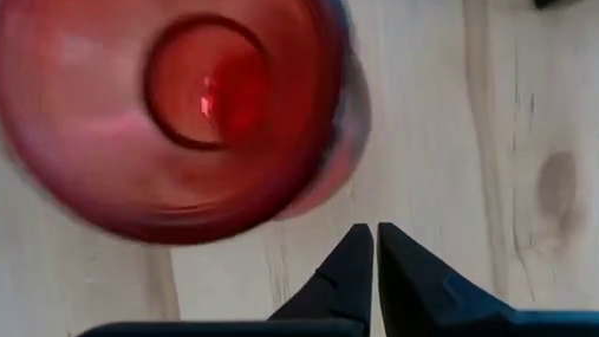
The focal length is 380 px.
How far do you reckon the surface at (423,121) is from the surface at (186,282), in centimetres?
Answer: approximately 11.2 cm
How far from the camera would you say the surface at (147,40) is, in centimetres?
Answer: approximately 14.9 cm
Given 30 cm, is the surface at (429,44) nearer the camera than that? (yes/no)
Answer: yes
